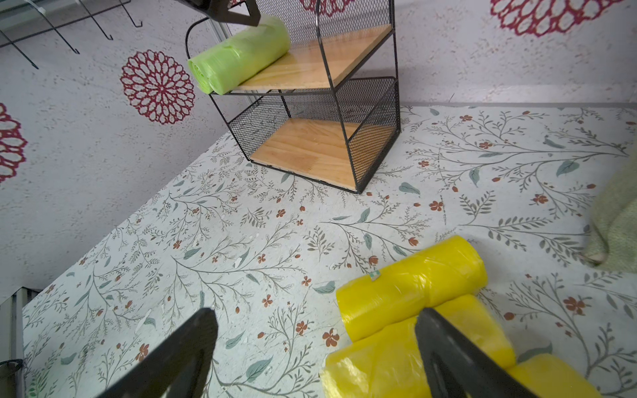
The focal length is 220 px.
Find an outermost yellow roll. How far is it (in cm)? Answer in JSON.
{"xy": [443, 272], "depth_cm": 20.1}
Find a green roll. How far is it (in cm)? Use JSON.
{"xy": [235, 60], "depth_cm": 33.3}
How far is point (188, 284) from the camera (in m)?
0.347
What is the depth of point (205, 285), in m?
0.335
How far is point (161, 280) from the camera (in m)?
0.371
